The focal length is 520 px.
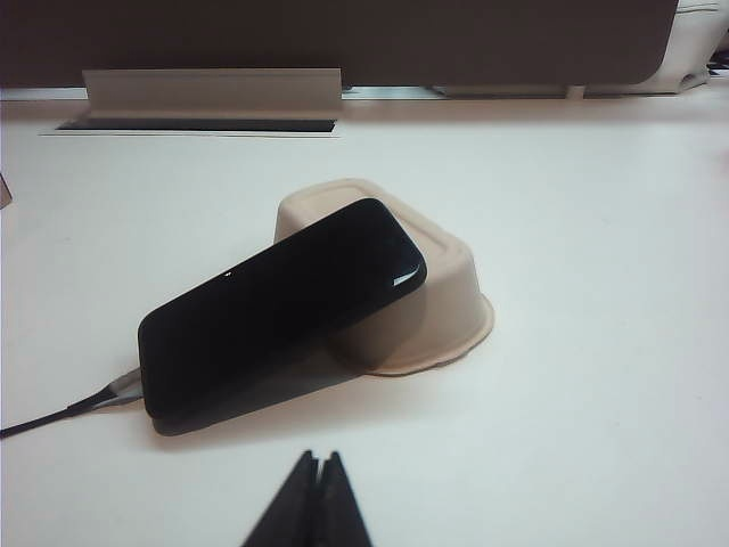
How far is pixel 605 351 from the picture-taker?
30.8 cm

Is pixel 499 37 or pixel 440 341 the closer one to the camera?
pixel 440 341

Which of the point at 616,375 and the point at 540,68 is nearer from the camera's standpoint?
the point at 616,375

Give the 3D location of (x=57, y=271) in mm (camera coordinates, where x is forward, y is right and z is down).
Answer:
(401, -242, 0)

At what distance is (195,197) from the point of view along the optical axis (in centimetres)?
50.3

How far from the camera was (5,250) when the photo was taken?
431 millimetres

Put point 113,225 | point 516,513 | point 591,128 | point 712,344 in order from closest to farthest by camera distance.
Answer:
1. point 516,513
2. point 712,344
3. point 113,225
4. point 591,128

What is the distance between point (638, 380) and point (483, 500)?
12.1 centimetres

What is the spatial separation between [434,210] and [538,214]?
0.089 metres

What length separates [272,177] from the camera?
0.536 metres

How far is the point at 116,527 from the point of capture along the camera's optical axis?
228 millimetres

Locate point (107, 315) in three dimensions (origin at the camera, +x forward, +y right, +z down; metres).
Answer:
(0.354, -0.179, 0.029)

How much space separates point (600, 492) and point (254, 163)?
46.3 centimetres

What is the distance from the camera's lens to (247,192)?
509 millimetres

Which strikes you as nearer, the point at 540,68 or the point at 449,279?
the point at 449,279

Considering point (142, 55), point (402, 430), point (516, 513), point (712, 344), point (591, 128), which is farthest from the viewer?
point (142, 55)

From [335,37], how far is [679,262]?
19.94 inches

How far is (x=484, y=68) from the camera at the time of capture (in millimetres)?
691

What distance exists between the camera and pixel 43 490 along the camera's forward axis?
24.3 centimetres

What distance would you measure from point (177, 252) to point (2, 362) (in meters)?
0.142

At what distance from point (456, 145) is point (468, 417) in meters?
0.391

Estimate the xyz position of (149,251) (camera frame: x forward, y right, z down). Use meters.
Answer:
(0.422, -0.180, -0.017)

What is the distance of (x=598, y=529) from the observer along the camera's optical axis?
0.722ft
